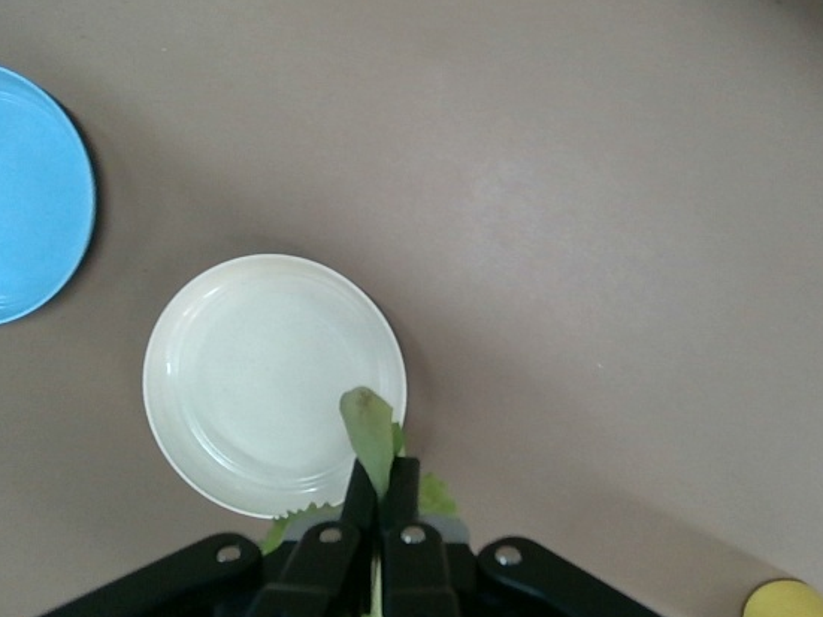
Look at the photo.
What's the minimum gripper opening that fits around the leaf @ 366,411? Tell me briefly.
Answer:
Something like 0.012m.
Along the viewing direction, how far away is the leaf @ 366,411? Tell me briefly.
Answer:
I'd say 0.170m.
